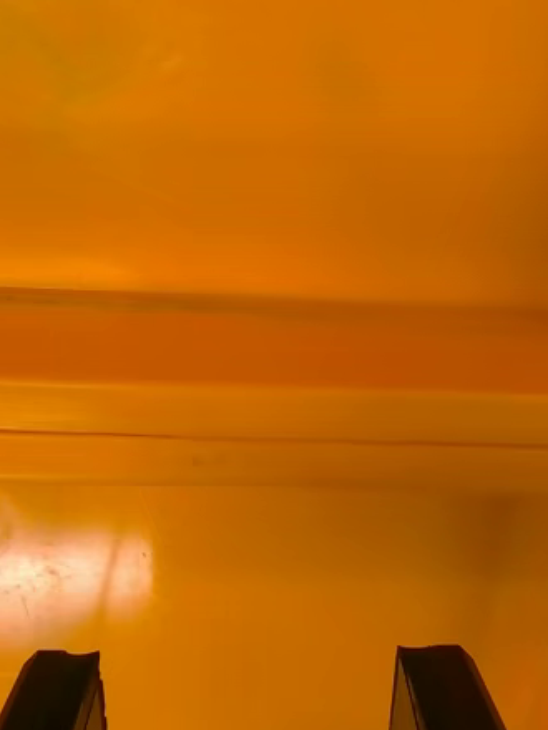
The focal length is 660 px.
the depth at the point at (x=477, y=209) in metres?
0.217 metres.

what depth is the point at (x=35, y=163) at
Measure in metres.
0.203 metres.

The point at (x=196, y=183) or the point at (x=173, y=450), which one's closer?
The point at (x=173, y=450).

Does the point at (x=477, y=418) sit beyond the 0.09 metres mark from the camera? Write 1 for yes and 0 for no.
1

